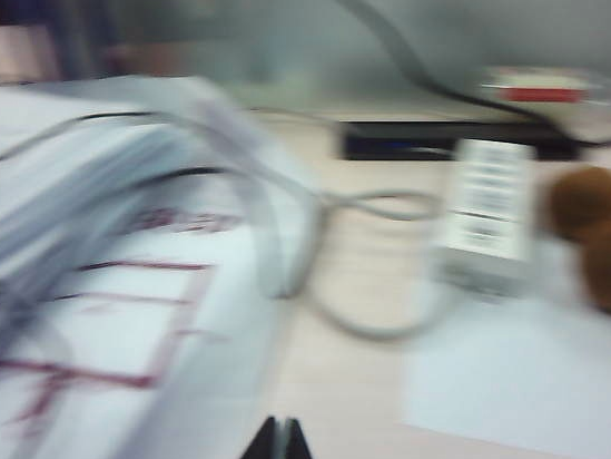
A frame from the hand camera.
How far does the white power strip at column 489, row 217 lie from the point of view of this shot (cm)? Approximately 36.1 cm.
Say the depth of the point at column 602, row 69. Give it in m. I'd say 0.603 m.
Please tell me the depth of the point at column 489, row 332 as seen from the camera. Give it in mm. Roughly 314 mm from the viewpoint.
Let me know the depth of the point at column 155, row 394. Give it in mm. The camera is 255 mm from the point at column 155, row 394.
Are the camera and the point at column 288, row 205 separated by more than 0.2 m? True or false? true
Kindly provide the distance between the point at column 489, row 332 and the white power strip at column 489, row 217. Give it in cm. Roughly 8.9 cm.
